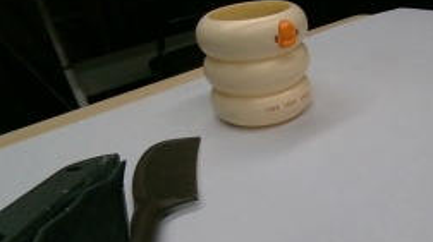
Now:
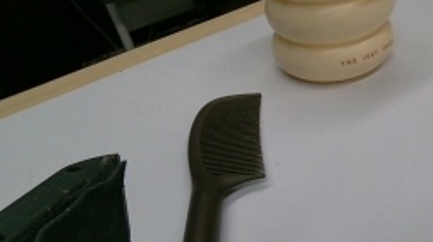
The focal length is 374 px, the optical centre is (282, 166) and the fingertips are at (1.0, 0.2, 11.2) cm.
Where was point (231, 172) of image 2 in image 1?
[169, 196]
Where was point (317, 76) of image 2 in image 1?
[248, 121]
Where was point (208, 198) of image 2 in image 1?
[147, 216]
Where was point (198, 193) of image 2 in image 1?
[139, 212]
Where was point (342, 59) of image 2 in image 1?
[267, 106]
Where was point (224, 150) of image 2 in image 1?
[164, 179]
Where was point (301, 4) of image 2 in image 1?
[232, 63]
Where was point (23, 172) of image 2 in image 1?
out of view
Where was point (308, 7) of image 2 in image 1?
[238, 65]
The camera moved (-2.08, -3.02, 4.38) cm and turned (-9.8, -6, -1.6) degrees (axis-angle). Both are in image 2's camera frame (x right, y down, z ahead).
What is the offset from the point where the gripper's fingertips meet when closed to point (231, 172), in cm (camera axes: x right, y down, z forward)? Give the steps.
In image 1: (169, 196)
Lens distortion: small
With the camera's turn undone = (169, 196) rotated by (9.8, 6, 1.6) degrees = (211, 129)
Shift in y = 129 - 172 = -43 px
Pixels from centre = 129 - 166 = -37 px
Depth = (focal length × move down - pixels from centre × move ahead) / shift = (374 × (-3.02) - (-37) × 4.38) / (-43) = (-1129.48 - (-162.06)) / (-43) = -967.42 / (-43) = 22.5 cm
Right of the camera = (x - centre x) × depth / focal length = (231 - 282) × 22.5 / 374 = -3.1 cm
Down from the camera = (y - centre y) × depth / focal length = (172 - 166) × 22.5 / 374 = 0.4 cm
Offset = (right, down, depth) - fingertips = (-3.1, 0.4, 22.5) - (1.0, 0.2, 11.2) = (-4.1, 0.2, 11.3) cm
Between the fingers? no
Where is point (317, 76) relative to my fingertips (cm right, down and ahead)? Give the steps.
In image 1: (248, 121)
Lens distortion: small
With the camera's turn undone = (248, 121) rotated by (9.8, 6, 1.6) degrees = (289, 54)
Shift in x = 289 - 317 = -28 px
Pixels from centre = 289 - 282 = 7 px
Depth = (focal length × move right - pixels from centre × move ahead) / shift = (374 × (-2.08) - 7 × 4.38) / (-28) = (-777.92 - 30.66) / (-28) = -808.58 / (-28) = 28.9 cm
Right of the camera = (x - centre x) × depth / focal length = (317 - 282) × 28.9 / 374 = 2.7 cm
Down from the camera = (y - centre y) × depth / focal length = (76 - 166) × 28.9 / 374 = -7.0 cm
Offset = (right, down, depth) - fingertips = (2.7, -7.0, 28.9) - (1.0, 0.2, 11.2) = (1.7, -7.2, 17.7) cm
Between the fingers? no
